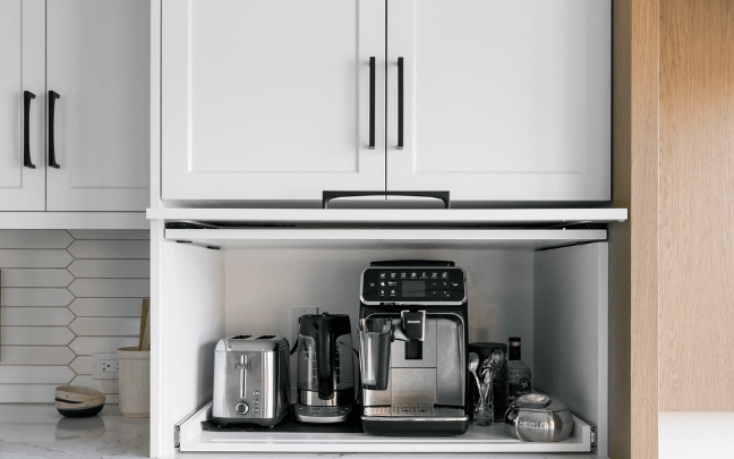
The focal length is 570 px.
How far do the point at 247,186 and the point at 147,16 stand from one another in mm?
563

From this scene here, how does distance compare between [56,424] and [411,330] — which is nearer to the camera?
[411,330]

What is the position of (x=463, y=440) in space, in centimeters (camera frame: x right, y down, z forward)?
(22, 47, 127)

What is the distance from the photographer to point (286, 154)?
4.07 feet

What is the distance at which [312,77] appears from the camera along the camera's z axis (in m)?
1.24

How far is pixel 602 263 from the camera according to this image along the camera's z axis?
1242 mm

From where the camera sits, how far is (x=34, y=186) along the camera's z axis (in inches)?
56.7

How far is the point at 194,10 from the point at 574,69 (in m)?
0.83

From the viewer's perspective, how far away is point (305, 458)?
125 centimetres

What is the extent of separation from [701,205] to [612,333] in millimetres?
760

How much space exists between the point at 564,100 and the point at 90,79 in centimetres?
114

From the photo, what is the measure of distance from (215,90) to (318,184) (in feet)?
0.99

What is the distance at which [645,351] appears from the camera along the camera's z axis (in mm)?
1149

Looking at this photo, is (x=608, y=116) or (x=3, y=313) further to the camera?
(x=3, y=313)

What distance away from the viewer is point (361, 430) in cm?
137

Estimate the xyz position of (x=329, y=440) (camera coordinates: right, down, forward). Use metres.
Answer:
(-0.08, 0.47, 1.28)

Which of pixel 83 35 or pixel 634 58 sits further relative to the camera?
pixel 83 35

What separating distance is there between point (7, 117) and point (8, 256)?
1.88ft

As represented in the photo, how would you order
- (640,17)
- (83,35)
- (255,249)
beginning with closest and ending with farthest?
(640,17)
(83,35)
(255,249)

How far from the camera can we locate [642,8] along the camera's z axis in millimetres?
1159

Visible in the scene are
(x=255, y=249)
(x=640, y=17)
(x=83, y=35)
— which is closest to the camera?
(x=640, y=17)

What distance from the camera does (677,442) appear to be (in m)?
1.80

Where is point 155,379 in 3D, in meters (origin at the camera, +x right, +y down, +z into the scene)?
(-0.45, 0.32, 1.22)
